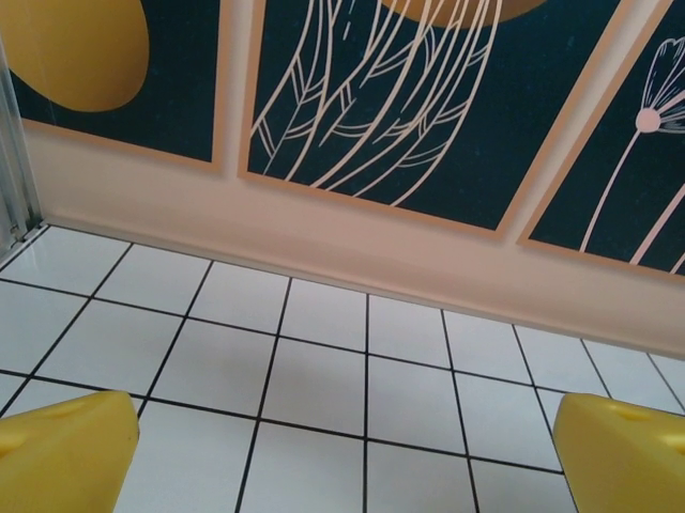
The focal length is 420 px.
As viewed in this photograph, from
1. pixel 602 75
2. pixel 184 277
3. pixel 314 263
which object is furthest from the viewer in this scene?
pixel 314 263

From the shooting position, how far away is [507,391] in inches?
18.54

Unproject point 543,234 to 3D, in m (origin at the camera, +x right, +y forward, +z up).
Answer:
(0.249, 0.517, 0.030)

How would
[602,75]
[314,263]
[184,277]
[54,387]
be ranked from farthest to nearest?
[314,263]
[184,277]
[602,75]
[54,387]

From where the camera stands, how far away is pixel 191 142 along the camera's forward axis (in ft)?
1.568

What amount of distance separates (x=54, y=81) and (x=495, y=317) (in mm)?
592

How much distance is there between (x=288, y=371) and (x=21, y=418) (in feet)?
1.198

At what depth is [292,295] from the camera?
0.513 m

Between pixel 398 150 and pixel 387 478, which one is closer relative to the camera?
pixel 387 478

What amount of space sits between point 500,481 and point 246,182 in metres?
0.410

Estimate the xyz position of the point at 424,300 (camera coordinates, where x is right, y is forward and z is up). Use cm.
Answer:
(11.1, 56.1, -5.6)

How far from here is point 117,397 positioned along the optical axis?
0.084 meters

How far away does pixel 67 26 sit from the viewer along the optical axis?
16.29 inches

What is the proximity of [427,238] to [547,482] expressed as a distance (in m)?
0.286

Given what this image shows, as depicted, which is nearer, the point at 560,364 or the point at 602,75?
the point at 602,75

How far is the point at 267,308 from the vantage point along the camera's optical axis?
0.488m

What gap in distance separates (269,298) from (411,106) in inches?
10.47

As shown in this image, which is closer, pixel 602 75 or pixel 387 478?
pixel 387 478

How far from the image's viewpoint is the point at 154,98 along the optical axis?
0.451 m

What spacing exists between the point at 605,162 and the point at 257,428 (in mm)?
451

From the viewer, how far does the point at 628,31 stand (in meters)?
0.383

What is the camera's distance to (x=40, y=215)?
544mm

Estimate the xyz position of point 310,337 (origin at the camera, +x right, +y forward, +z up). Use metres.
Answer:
(-0.033, 0.468, -0.087)
